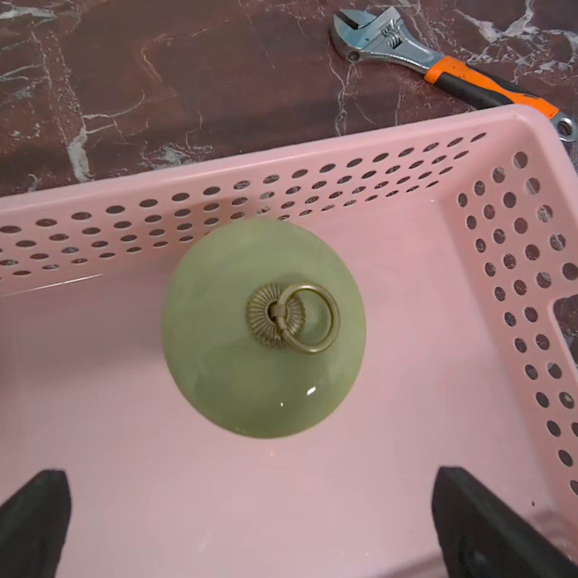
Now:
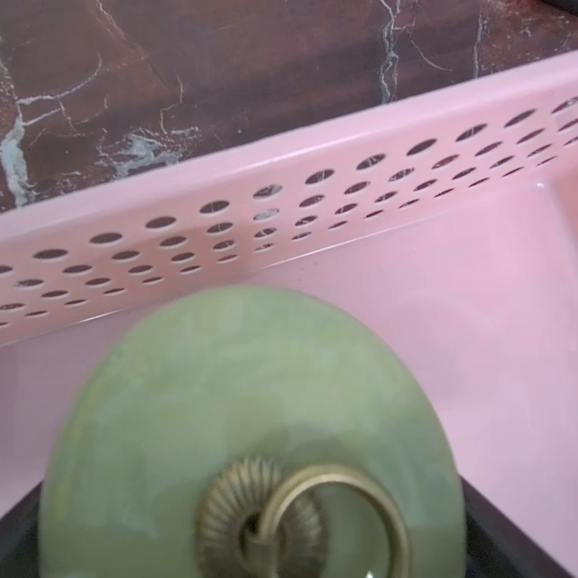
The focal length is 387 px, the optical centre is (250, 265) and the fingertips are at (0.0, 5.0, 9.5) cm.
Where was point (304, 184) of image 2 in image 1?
[291, 177]
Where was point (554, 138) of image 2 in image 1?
[431, 168]
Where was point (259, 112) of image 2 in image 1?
[254, 139]
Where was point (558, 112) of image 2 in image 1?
[427, 151]
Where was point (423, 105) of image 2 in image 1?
[354, 139]
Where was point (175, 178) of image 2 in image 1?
[209, 167]
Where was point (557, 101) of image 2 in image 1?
[424, 144]
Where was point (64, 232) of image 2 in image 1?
[142, 193]
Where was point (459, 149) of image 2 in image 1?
[376, 167]
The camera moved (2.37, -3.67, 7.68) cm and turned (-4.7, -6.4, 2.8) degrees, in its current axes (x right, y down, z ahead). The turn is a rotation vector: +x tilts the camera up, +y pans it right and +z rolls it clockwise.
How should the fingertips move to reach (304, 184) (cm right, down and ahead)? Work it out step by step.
Match in image 1: (291, 177)
Lens distortion: small, but non-square pixels can throw off triangulation
Estimated depth ≈ 10.6 cm
Right of the camera = (x - centre x) × depth / focal length = (304 - 250) × 10.6 / 387 = 1.5 cm
Down from the camera = (y - centre y) × depth / focal length = (184 - 265) × 10.6 / 387 = -2.2 cm
Offset = (right, down, depth) - fingertips = (1.5, -2.2, 10.6) - (0.0, 5.0, 9.5) = (1.5, -7.2, 1.1) cm
Between the fingers? no
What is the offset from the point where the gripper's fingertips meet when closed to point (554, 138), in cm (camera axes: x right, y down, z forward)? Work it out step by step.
Match in image 1: (431, 168)
Lens distortion: small
With the camera's turn undone = (431, 168) rotated by (4.7, 6.4, -2.8) degrees = (486, 115)
Parallax in x = 486 - 554 = -68 px
Pixels from centre = 486 - 250 = 236 px
Depth = (focal length × move right - pixels from centre × move ahead) / parallax = (387 × 2.37 - 236 × 7.68) / (-68) = (917.19 - 1812.48) / (-68) = -895.29 / (-68) = 13.2 cm
Right of the camera ≈ 10.4 cm
Down from the camera ≈ -4.1 cm
Offset = (right, down, depth) - fingertips = (10.4, -4.1, 13.2) - (0.0, 5.0, 9.5) = (10.4, -9.1, 3.7) cm
Between the fingers? no
